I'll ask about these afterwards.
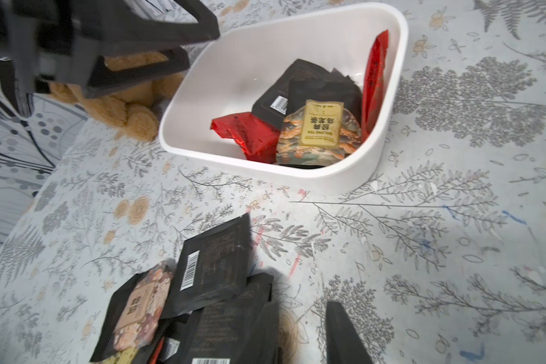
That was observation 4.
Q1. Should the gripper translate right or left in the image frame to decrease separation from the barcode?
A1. left

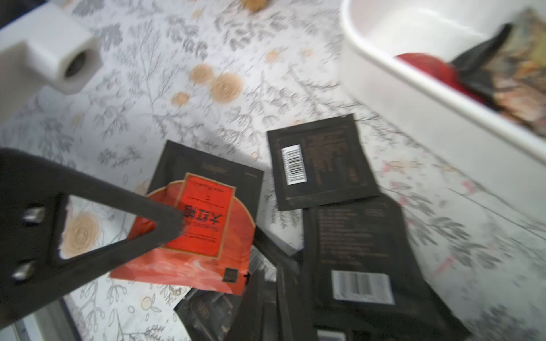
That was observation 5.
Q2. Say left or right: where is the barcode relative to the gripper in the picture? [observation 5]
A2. right

